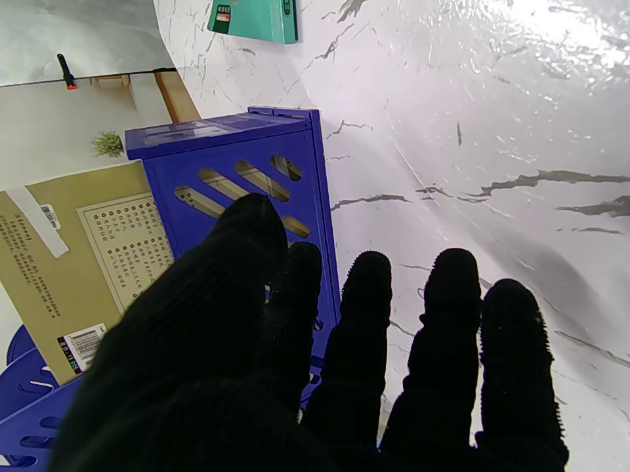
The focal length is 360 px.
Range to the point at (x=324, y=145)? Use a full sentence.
The point at (x=324, y=145) appears at a camera distance of 10.5 in.

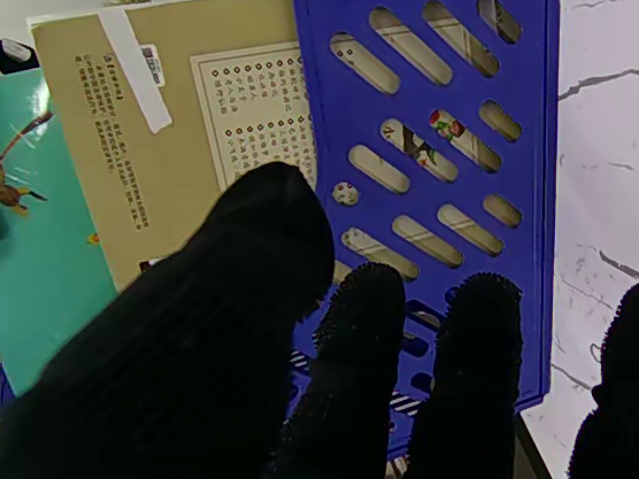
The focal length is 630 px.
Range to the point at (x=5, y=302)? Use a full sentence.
The point at (x=5, y=302) appears at a camera distance of 12.9 in.

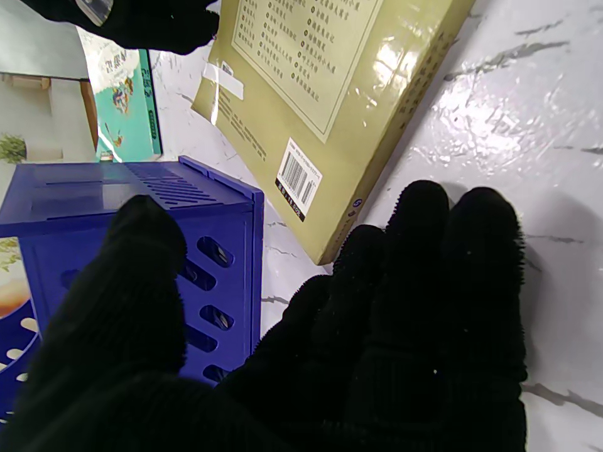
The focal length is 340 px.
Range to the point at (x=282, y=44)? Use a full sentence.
The point at (x=282, y=44) appears at a camera distance of 6.0 in.

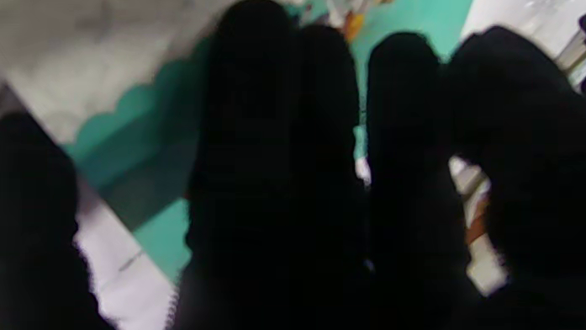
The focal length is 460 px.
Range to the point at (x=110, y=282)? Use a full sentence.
The point at (x=110, y=282) appears at a camera distance of 5.8 in.

